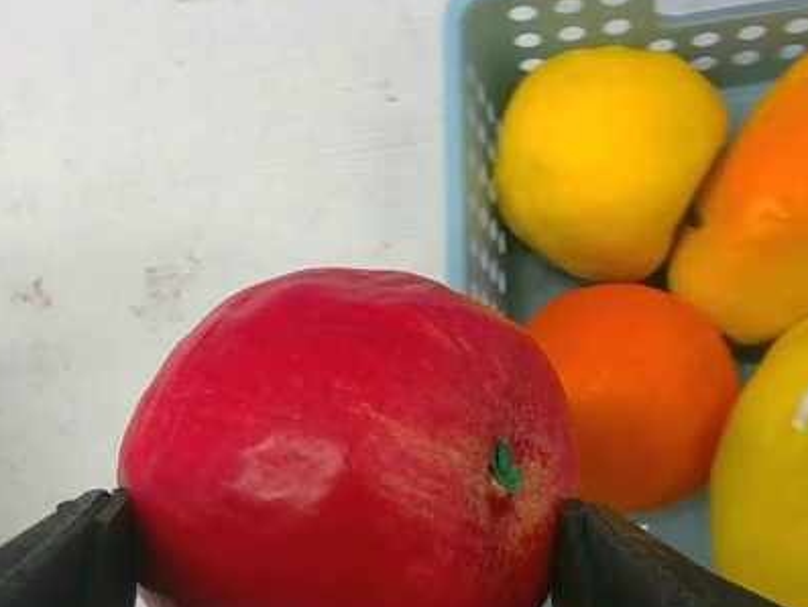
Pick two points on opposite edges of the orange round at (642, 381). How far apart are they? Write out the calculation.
True span ≈ 7.1 cm
Edge pixels: (611, 284), (680, 499)
Apparent span = sqrt((680 - 611)^2 + (499 - 284)^2) = 226 px
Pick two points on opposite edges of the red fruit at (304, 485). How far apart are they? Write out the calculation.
True span ≈ 7.2 cm
Edge pixels: (123, 485), (574, 485)
Apparent span = 574 - 123 = 451 px
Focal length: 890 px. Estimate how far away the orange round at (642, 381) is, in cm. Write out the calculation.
Distance = focal length * true span / apparent span = 890 * 7.1 / 226 = 28.0 cm
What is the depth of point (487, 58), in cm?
30.4
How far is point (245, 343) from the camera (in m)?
0.13
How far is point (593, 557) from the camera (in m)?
0.12
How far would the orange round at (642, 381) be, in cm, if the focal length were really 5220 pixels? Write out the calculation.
Distance = focal length * true span / apparent span = 5220 * 7.1 / 226 = 164.0 cm
